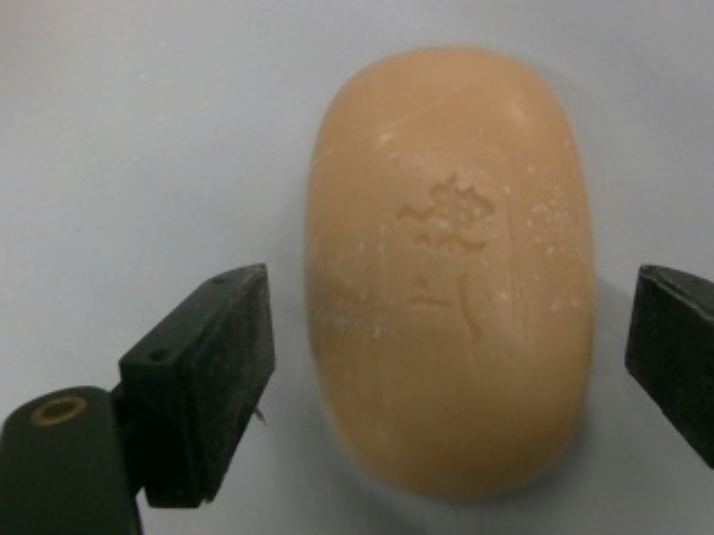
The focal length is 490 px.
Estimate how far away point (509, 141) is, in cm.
9.1
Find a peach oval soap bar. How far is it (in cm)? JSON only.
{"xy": [451, 268], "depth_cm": 8.8}
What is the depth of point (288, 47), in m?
0.12
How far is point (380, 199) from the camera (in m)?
0.09
